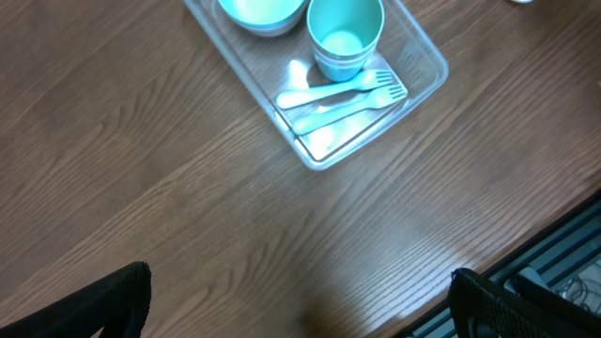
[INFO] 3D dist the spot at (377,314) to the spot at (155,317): 31.5 cm.
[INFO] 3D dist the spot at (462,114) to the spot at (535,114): 9.7 cm.
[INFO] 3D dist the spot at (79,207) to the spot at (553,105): 68.1 cm.
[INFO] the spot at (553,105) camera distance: 40.5 cm.
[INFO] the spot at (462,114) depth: 41.3 cm.
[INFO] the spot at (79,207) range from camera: 44.3 cm.
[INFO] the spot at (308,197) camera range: 42.4 cm.
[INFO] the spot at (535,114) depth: 40.7 cm.
